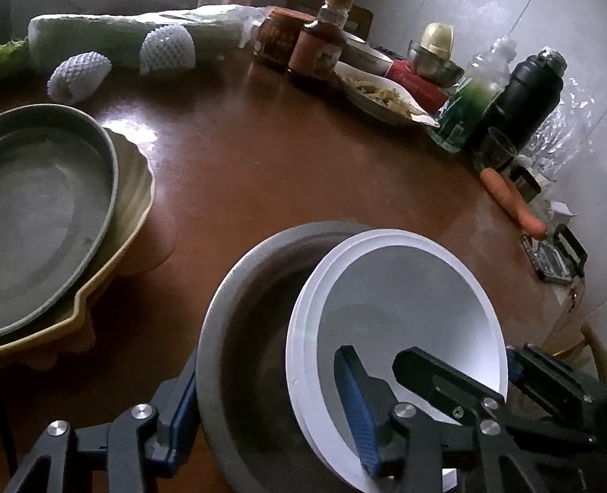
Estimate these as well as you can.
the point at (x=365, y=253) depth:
117 millimeters.
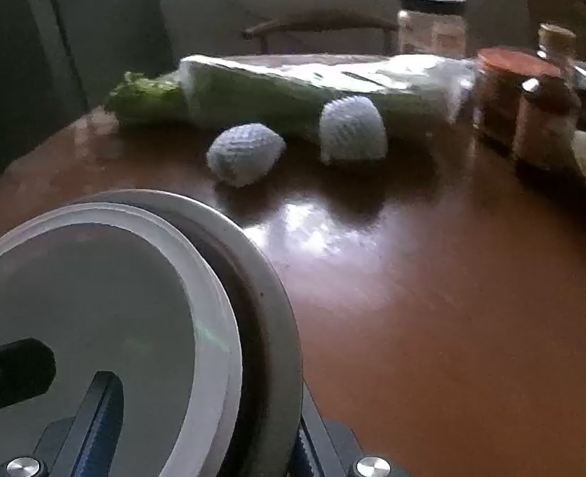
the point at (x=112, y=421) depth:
91 millimeters.
